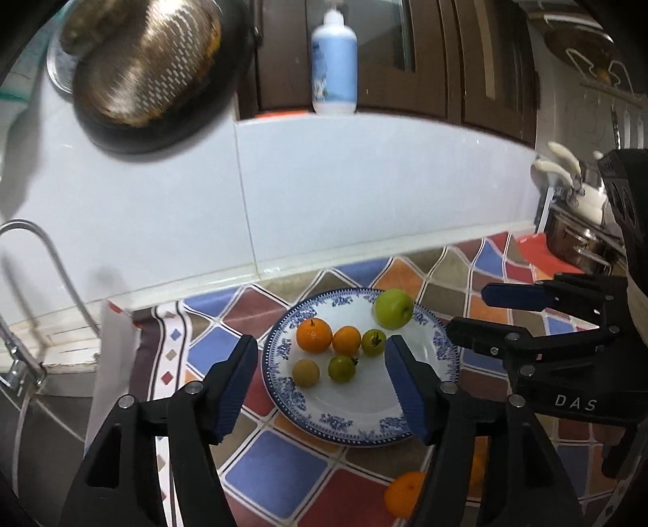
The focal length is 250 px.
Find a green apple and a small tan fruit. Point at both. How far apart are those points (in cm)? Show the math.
Green apple: pixel (393, 307), depth ≈ 27.7 cm
Small tan fruit: pixel (305, 371), depth ≈ 23.0 cm
Gap across the image ≈ 11.4 cm
Depth gap = 27.7 − 23.0 = 4.7 cm
Distance = √(gap across the image² + depth gap²) = √(11.4² + 4.7²) = 12.3 cm
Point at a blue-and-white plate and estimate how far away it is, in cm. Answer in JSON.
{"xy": [371, 405], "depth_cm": 21.4}
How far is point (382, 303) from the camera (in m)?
0.284
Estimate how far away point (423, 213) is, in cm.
37.2
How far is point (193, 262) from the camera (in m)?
0.302
